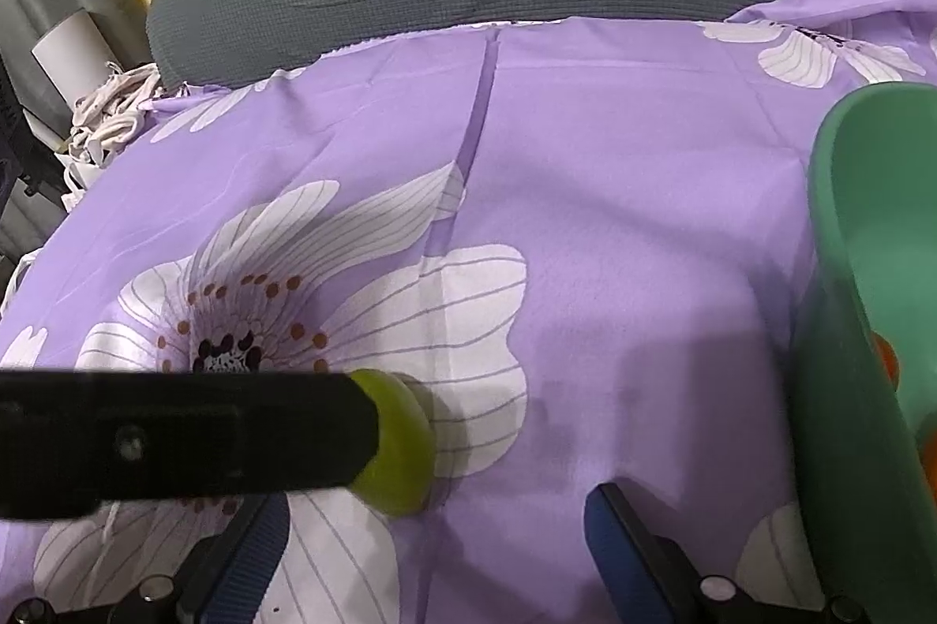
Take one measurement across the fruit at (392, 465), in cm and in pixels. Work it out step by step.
True size ≈ 4.1 cm
Edges: (392, 375), (392, 517)
Size in the image = 517 - 375 = 142 px
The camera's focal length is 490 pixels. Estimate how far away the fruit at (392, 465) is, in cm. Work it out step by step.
Distance from the camera = focal length × true size / size in the image = 490 × 4.1 / 142 = 14.1 cm
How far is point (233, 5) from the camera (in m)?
0.416
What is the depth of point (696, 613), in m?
0.066
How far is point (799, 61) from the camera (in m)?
0.211
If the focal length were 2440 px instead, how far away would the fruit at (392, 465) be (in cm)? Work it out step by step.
Distance from the camera = focal length × true size / size in the image = 2440 × 4.1 / 142 = 70.5 cm
